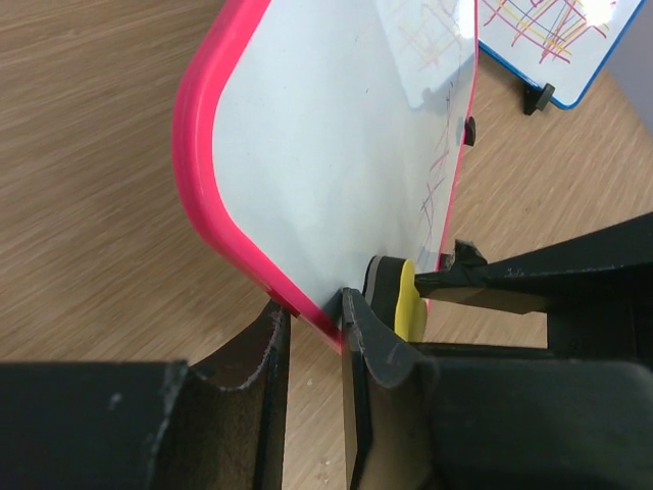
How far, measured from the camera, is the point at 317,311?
13.0cm

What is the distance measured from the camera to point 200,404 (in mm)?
40

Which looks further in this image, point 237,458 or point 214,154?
point 214,154

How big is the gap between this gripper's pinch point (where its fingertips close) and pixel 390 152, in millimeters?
86

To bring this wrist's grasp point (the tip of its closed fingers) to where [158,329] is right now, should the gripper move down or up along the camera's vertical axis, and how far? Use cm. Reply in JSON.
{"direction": "down", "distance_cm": 3.1}

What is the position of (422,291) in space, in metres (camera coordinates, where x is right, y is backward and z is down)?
(0.044, -0.185, 0.020)

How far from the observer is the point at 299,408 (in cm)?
26.9

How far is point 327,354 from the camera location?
28.9 centimetres

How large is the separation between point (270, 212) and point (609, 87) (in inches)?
30.41

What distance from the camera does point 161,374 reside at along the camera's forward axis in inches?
1.31

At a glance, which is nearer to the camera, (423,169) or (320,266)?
(320,266)

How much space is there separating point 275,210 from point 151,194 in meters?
0.18

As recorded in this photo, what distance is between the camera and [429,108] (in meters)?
0.25

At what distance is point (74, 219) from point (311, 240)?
0.18 m

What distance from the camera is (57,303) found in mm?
219

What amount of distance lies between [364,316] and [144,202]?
0.644 ft

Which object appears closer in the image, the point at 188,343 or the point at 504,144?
the point at 188,343

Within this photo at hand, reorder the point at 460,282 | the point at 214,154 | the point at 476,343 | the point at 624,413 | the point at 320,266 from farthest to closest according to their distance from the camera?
the point at 476,343, the point at 460,282, the point at 320,266, the point at 214,154, the point at 624,413

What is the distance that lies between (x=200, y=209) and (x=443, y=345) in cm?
12.3

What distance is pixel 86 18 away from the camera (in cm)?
26.6

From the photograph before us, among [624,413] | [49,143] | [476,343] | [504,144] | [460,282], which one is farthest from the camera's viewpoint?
[504,144]

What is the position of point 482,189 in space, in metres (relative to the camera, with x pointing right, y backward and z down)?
(0.164, -0.423, -0.061)

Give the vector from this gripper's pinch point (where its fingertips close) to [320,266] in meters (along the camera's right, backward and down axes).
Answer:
(0.001, 0.017, -0.012)

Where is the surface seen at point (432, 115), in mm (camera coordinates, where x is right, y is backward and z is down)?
(67, -254, -84)

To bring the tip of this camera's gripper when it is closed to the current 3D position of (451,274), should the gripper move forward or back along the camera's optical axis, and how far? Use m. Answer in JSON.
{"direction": "forward", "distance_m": 0.026}

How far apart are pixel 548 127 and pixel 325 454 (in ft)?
1.60

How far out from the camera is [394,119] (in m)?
0.20
